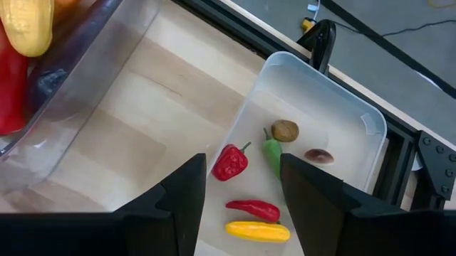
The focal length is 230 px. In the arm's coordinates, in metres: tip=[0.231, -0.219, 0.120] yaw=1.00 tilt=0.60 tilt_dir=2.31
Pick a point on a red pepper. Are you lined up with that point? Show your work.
Red pepper: pixel (231, 163)
Spot straight below the gripper: (217, 170)
Offset right in the picture ~ 0.012 m
Offset up in the picture ~ 0.007 m
Picture right, in the arm's axes = (cos(yaw), sin(yaw)) = (cos(1.00), sin(1.00)) = (0.540, 0.841)
Picture up, in the arm's axes = (-sin(yaw), cos(yaw)) = (-0.841, 0.540)
Move = offset right * picture right + offset up * picture up = 0.012 * (0.540, 0.841) + 0.007 * (-0.841, 0.540) = (0.001, 0.014) m
New position = tip + move = (0.231, -0.219) + (0.001, 0.014) = (0.232, -0.205) m
Length of the move = sqrt(0.001**2 + 0.014**2) = 0.014 m
Lined up (within 0.02 m)? 0.014 < 0.02, so yes
